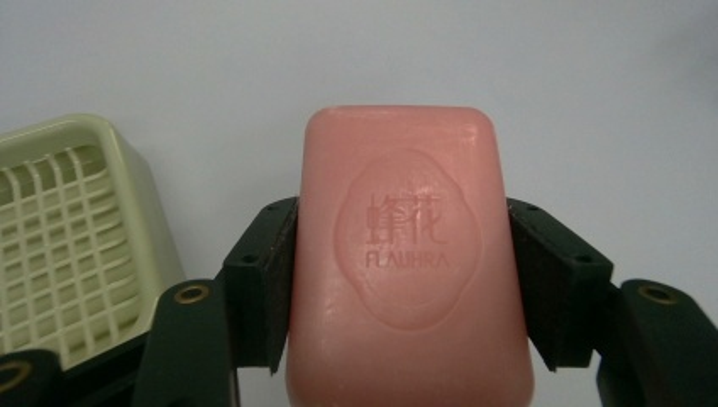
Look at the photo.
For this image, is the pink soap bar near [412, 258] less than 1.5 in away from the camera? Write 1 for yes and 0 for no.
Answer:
0
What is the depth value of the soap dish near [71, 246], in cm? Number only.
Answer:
15.9
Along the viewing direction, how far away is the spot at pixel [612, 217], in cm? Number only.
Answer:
19.9
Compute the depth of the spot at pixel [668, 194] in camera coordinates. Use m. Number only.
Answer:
0.207
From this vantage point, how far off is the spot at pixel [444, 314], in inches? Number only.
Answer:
2.7
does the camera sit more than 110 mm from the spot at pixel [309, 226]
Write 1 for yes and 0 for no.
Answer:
0
